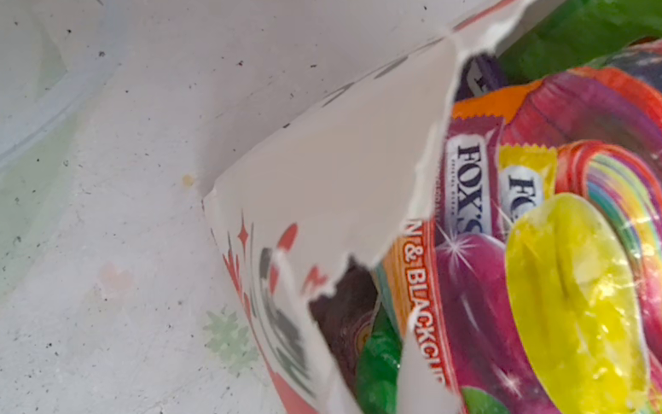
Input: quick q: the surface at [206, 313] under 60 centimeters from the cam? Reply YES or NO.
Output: YES
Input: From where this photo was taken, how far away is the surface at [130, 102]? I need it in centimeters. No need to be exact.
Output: 32
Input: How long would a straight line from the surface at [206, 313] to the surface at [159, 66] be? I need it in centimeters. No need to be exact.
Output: 13
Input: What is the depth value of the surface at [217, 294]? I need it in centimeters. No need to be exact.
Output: 32
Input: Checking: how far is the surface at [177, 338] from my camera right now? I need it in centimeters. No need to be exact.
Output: 31
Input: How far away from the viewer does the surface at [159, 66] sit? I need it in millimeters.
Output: 328
